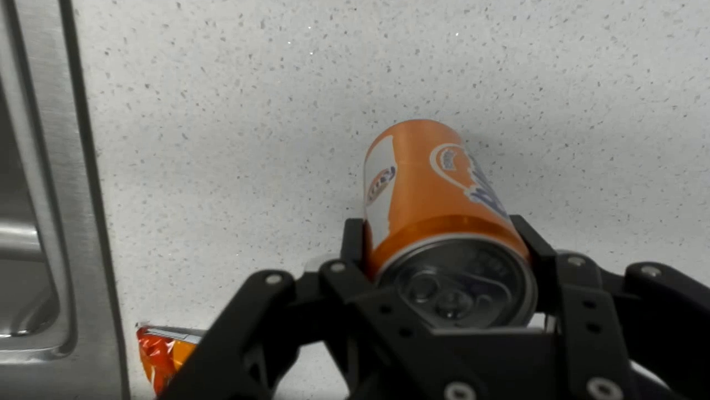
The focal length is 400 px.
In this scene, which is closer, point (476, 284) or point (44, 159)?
point (476, 284)

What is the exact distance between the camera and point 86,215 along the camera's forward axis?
0.949 feet

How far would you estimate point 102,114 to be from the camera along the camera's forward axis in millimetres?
260

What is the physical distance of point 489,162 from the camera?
0.966 ft

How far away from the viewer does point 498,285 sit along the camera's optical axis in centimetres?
13.3

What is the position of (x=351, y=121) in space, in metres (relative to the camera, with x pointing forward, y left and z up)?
(0.273, 0.005, 0.050)

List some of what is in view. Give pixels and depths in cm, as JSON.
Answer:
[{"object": "can", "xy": [421, 178], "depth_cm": 15.3}]

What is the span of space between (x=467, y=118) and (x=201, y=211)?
0.203 metres

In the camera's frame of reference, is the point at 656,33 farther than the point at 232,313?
Yes

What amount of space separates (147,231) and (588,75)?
330 mm

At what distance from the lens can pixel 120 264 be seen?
1.043 feet

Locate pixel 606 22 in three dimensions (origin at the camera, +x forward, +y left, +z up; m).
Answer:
(0.252, -0.154, 0.108)

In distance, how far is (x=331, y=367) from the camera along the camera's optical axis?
388 mm

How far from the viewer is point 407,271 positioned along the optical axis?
132 millimetres

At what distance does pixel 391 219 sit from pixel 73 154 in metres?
0.238

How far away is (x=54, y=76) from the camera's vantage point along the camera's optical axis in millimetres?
243

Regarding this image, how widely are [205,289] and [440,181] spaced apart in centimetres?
25.7

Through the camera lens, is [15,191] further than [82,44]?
Yes
